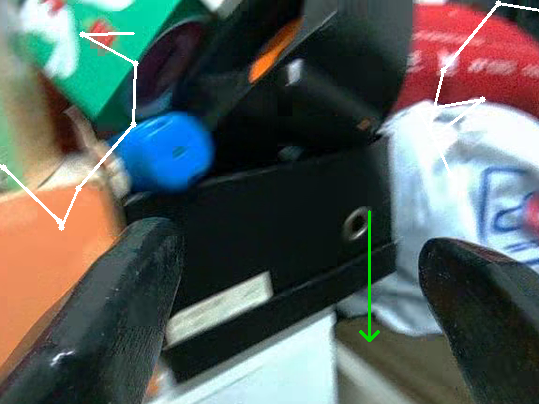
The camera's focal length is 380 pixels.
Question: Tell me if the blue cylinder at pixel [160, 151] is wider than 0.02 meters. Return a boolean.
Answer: True

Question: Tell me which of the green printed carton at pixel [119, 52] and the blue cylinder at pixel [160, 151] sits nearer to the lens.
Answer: The blue cylinder

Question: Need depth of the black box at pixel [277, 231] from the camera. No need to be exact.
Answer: 0.26 meters

